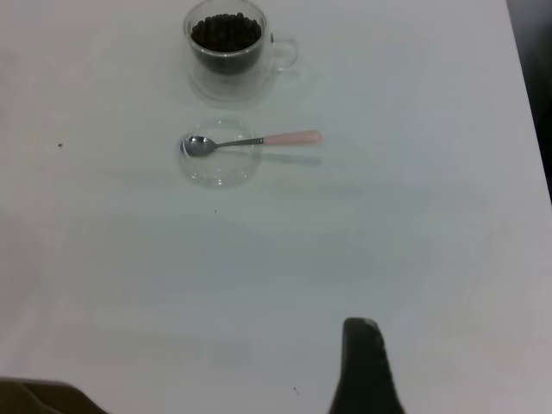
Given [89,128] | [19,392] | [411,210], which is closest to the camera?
[19,392]

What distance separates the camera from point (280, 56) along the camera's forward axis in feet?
2.062

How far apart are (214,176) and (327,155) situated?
122 millimetres

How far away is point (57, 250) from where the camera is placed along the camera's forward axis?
50.2 centimetres

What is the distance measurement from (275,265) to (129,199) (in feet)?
0.535

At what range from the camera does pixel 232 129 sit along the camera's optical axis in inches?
22.59

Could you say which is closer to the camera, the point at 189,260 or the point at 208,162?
the point at 189,260

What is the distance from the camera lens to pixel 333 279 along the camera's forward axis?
489 millimetres

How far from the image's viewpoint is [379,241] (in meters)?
0.508

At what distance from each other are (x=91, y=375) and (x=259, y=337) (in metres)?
0.144

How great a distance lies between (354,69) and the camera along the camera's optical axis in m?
0.619

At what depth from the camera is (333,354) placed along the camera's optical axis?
45.5 centimetres

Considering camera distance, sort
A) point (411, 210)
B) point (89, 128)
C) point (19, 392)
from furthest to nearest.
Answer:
point (89, 128), point (411, 210), point (19, 392)

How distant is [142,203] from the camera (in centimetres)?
52.7

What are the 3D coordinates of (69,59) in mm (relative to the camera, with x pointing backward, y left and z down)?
(-623, 238, -179)

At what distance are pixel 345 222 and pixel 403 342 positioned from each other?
12.6 centimetres

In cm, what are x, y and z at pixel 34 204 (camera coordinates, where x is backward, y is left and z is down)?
(-52.6, 23.5, -0.7)

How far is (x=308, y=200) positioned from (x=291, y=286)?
0.095 m

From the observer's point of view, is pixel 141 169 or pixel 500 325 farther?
pixel 141 169

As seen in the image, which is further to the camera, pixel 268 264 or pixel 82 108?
pixel 82 108

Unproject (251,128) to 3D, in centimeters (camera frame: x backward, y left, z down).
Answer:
(-57.5, 2.2, -9.2)

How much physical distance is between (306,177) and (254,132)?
0.262 feet

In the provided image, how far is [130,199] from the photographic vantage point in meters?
0.530
